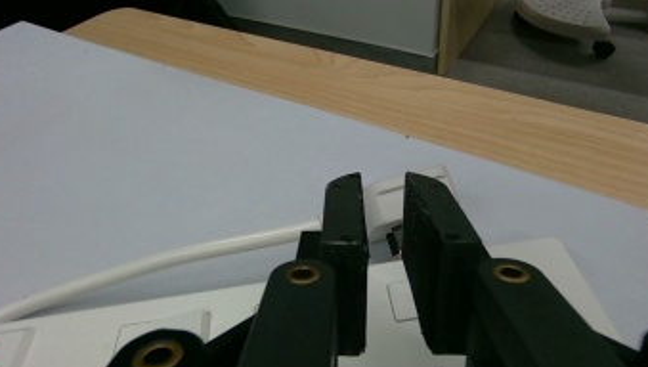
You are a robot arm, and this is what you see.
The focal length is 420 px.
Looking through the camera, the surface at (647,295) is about 147 mm away.
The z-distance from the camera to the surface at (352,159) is 219 mm.
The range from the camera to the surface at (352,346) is 79 mm.
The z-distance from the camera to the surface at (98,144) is 256 mm.
